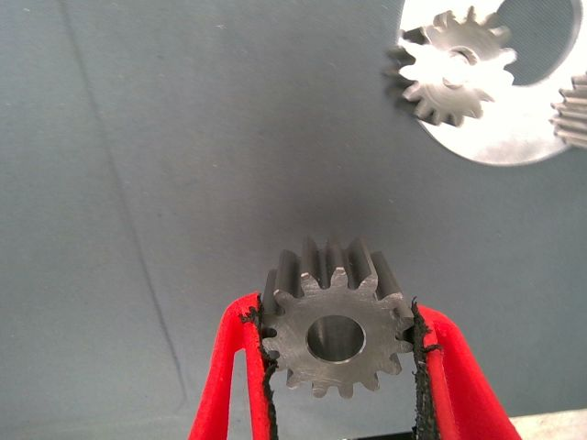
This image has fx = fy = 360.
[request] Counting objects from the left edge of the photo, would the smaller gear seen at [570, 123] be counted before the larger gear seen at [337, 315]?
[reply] no
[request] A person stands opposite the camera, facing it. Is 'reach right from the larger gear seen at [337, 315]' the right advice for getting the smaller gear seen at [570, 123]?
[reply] no
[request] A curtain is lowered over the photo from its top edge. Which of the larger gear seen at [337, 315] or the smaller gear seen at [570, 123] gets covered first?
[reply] the smaller gear
